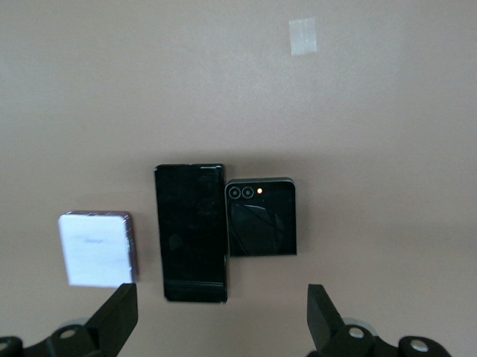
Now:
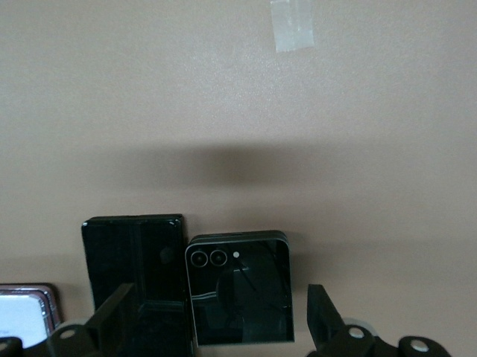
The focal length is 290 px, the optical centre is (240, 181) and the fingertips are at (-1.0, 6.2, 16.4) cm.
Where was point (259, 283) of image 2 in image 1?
[274, 211]
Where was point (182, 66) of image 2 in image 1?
[228, 62]
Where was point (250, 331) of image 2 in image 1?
[266, 246]
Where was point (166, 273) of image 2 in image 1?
[211, 202]
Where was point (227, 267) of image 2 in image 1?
[253, 199]
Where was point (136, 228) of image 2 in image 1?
[192, 172]
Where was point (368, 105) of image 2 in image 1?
[351, 92]
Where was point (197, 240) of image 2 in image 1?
[233, 181]
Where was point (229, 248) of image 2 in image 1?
[255, 186]
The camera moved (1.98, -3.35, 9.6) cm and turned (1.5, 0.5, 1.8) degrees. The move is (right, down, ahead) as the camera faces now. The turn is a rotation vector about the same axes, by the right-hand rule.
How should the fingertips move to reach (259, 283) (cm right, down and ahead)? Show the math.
In image 1: (274, 211)
Lens distortion: small
Without the rotation = (274, 211) rotated by (-1.5, -0.5, -1.8) degrees = (273, 218)
Parallax in y = 218 - 283 = -65 px
Pixels from centre = 218 - 181 = 37 px
Depth = (focal length · move down - pixels from centre · move ahead) / parallax = (290 · (-3.35) - 37 · 9.6) / (-65) = (-971.5 - 355.2) / (-65) = -1326.7 / (-65) = 20.4 cm
Right of the camera = (x - centre x) · depth / focal length = (259 - 240) · 20.4 / 290 = 1.3 cm
Down from the camera = (y - centre y) · depth / focal length = (283 - 181) · 20.4 / 290 = 7.2 cm
From the fingertips = (right, down, depth) - fingertips = (1.3, 7.2, 20.4) - (-1.0, 6.2, 16.4) = (2.3, 1.0, 4.0) cm
Is that point where the fingertips would close? no
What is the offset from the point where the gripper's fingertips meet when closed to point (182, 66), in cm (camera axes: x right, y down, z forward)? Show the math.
In image 1: (228, 62)
Lens distortion: small
Without the rotation = (228, 62) rotated by (-1.5, -0.5, -1.8) degrees = (222, 71)
Parallax in x = 222 - 182 = 40 px
Pixels from centre = 222 - 240 = -18 px
Depth = (focal length · move right - pixels from centre · move ahead) / parallax = (290 · 1.98 - (-18) · 9.6) / 40 = (574.2 - (-172.8)) / 40 = 747 / 40 = 18.7 cm
Right of the camera = (x - centre x) · depth / focal length = (182 - 240) · 18.7 / 290 = -3.7 cm
Down from the camera = (y - centre y) · depth / focal length = (66 - 181) · 18.7 / 290 = -7.4 cm
From the fingertips = (right, down, depth) - fingertips = (-3.7, -7.4, 18.7) - (-1.0, 6.2, 16.4) = (-2.7, -13.6, 2.3) cm
Is that point where the fingertips would close? no
